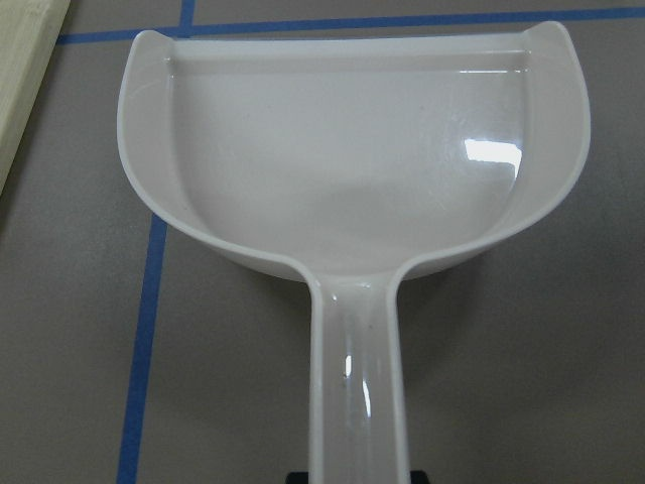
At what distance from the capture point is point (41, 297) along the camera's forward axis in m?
0.262

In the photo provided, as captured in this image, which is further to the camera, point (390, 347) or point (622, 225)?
point (622, 225)

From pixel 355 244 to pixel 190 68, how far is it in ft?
0.445

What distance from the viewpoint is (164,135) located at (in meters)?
0.239

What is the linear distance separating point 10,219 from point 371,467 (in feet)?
0.863

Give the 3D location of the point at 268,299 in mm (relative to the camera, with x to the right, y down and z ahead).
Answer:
(-30, 30, 256)

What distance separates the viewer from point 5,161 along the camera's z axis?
298mm

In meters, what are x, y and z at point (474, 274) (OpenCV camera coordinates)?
(0.082, 0.016, 0.255)

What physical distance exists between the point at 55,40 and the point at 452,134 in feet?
0.946

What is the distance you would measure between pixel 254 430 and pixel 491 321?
13.3cm

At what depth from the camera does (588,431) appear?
8.80 inches

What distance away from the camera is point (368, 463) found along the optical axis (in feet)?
0.447

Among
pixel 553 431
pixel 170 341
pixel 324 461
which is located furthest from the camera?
pixel 170 341

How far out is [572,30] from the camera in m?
0.316

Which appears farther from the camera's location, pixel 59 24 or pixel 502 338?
pixel 59 24

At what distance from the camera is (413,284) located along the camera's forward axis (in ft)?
0.834

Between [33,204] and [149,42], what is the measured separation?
0.126 meters

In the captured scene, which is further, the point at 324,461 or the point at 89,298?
the point at 89,298

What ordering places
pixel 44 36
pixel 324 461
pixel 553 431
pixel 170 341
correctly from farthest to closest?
pixel 44 36
pixel 170 341
pixel 553 431
pixel 324 461

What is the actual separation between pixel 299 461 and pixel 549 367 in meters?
0.132

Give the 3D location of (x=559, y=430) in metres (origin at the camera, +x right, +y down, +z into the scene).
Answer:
(0.114, 0.089, 0.224)

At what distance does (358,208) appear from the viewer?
246 mm

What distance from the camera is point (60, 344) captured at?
252mm
